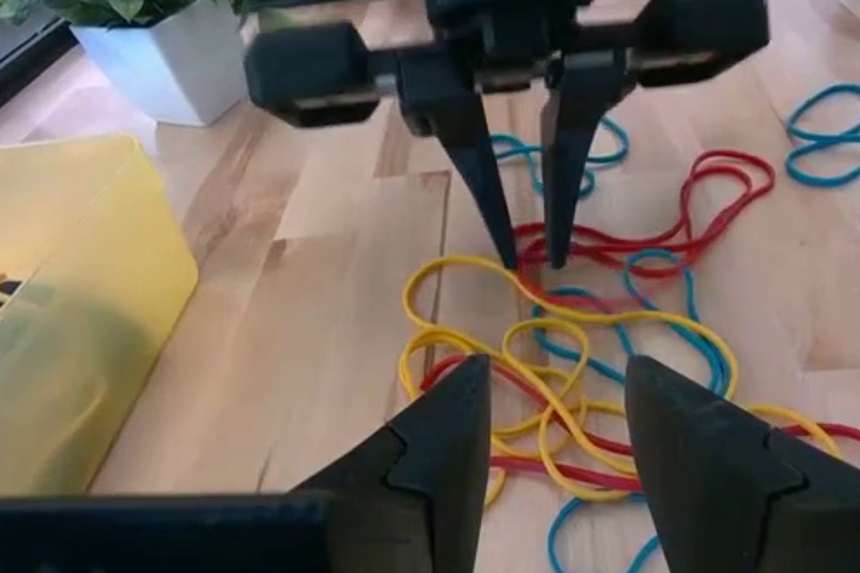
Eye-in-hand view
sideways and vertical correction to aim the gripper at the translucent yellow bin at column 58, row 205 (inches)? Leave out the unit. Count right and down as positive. -8.4, -0.1
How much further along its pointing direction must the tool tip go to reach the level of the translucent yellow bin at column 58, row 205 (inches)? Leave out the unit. 5.9
